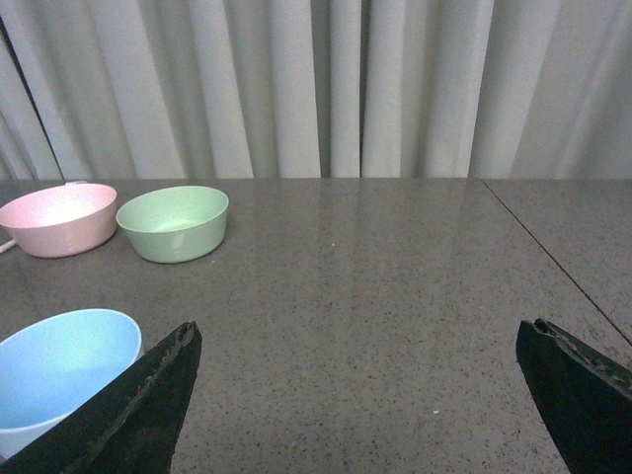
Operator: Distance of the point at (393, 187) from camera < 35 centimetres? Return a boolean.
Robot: false
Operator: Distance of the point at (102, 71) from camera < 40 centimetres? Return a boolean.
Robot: false
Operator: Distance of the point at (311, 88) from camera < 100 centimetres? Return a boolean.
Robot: true
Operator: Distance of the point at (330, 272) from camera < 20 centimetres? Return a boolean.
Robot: false
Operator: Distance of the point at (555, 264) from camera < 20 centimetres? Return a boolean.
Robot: false
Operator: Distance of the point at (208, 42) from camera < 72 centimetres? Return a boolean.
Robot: true
